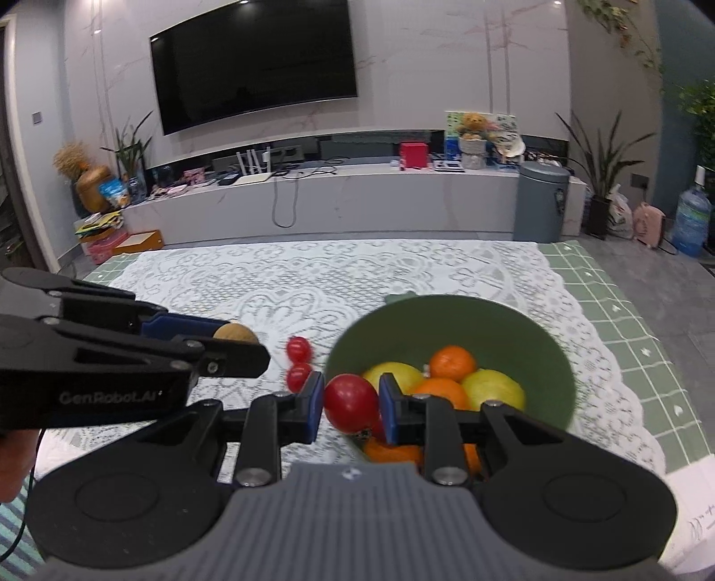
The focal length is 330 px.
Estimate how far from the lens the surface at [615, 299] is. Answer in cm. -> 40.8 cm
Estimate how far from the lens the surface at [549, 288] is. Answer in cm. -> 44.8 cm
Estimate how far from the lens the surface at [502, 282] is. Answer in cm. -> 47.6 cm
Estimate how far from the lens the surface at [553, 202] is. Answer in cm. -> 122.3 cm
